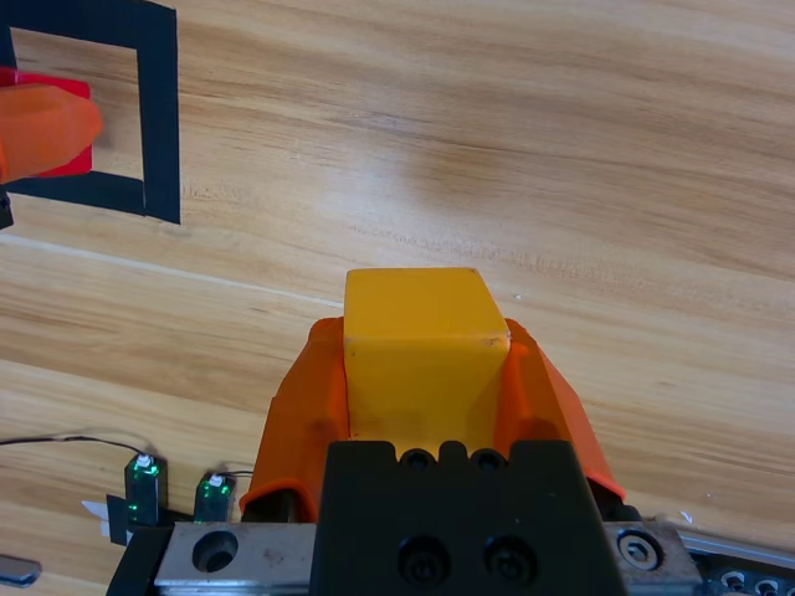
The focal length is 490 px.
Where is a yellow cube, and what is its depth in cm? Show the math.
Location: (426, 329)
Edges: (345, 361), (502, 361)
Size in the image = 502 - 345 = 157 px
True size ≈ 3.9 cm
Depth = focal length · true size / size in the image = 490 · 3.9 / 157 = 12.2 cm
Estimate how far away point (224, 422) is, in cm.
32.2
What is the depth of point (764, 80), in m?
0.204
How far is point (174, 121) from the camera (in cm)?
23.9
